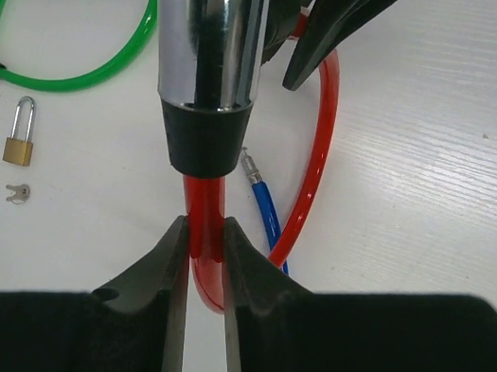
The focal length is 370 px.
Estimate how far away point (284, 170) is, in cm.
30.4
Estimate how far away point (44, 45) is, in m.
0.384
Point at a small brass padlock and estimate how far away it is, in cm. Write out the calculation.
Pixel: (17, 151)
Edge pixels: (15, 163), (29, 97)
Size in the image = sqrt((29 - 15)**2 + (163 - 97)**2) = 67 px
Actual size ~ 7.3 cm
Distance from the camera = focal length * actual size / size in the image = 370 * 7.3 / 67 = 40.3 cm
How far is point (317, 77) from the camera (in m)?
0.293
